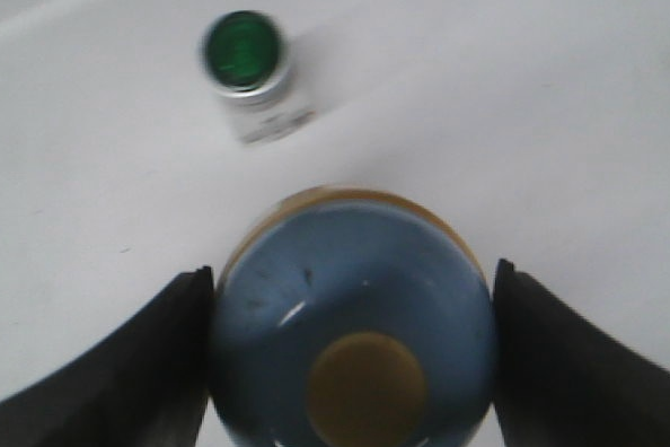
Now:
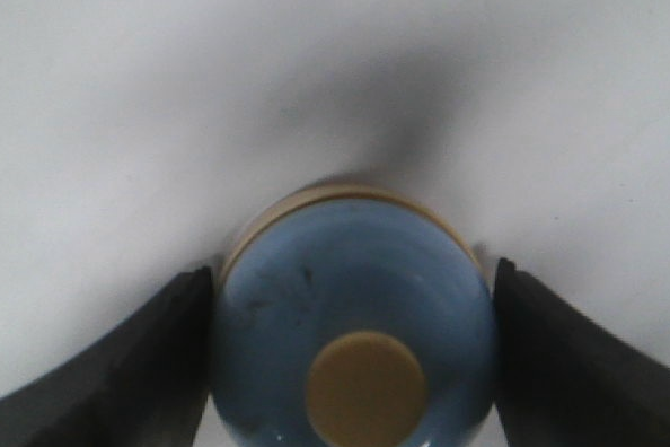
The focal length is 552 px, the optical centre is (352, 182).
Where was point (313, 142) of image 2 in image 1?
[525, 162]
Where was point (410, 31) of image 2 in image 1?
[581, 114]
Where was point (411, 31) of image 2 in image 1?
[581, 115]
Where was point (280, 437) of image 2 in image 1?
moved
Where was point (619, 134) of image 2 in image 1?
out of view
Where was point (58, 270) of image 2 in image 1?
hidden
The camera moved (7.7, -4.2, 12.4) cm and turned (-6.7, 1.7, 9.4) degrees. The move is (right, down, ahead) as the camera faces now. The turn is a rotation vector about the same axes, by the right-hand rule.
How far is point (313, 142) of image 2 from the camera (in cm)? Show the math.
Match in image 1: (525, 162)
Lens distortion: small
Corrected for the turn = (525, 162) rotated by (6.7, -1.7, -9.4) degrees = (499, 71)
Disparity in x = 499 − 313 = 186 px
Pixels from centre = 499 − 352 = 147 px
Depth = (focal length × move right − pixels from centre × move ahead) / disparity = (552 × 7.7 − 147 × 12.4) / 186 = (4250.4 − 1822.8) / 186 = 2427.6 / 186 = 13.1 cm
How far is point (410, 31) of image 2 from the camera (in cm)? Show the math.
Match in image 1: (581, 114)
Lens distortion: small
Corrected for the turn = (581, 114) rotated by (6.7, -1.7, -9.4) degrees = (548, 13)
Disparity in x = 548 − 410 = 138 px
Pixels from centre = 548 − 352 = 196 px
Depth = (focal length × move right − pixels from centre × move ahead) / disparity = (552 × 7.7 − 196 × 12.4) / 138 = (4250.4 − 2430.4) / 138 = 1820 / 138 = 13.2 cm
